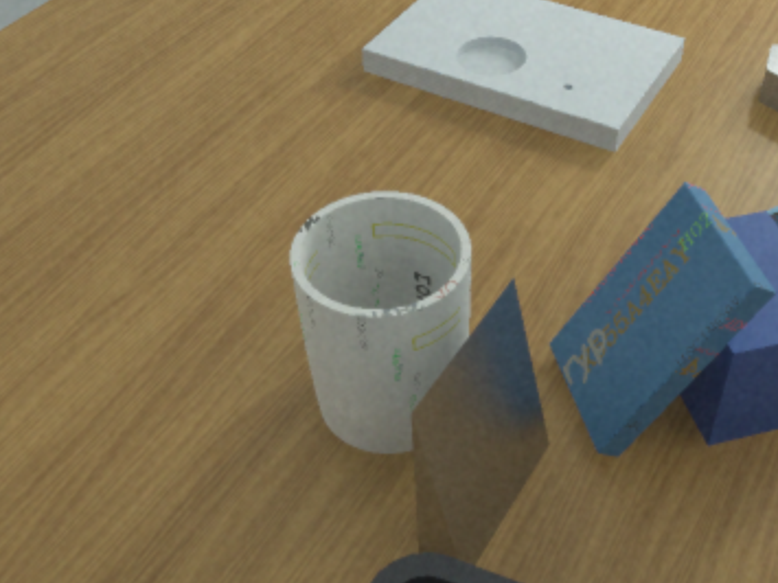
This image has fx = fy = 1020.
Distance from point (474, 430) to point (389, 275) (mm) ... 84
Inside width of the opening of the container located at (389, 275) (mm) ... 54
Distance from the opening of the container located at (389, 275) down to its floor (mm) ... 73
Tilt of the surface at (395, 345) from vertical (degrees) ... 1
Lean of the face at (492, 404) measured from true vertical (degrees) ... 13
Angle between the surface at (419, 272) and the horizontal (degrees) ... 89
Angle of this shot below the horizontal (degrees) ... 46
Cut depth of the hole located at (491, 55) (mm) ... 6
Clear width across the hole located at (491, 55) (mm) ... 37
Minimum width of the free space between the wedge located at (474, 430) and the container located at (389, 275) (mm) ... 15
